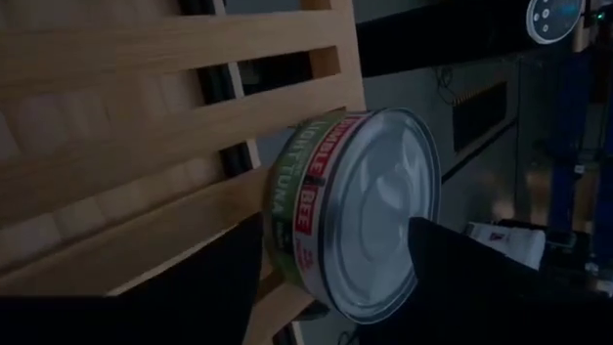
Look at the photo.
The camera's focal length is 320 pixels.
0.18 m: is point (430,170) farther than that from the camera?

no

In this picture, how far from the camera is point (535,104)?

Point (535,104) sits about 396.2 cm away.

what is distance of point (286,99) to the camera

Roughly 12.8 cm from the viewpoint.

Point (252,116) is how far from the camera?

11.7 cm or so.

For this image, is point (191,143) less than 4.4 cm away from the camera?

no

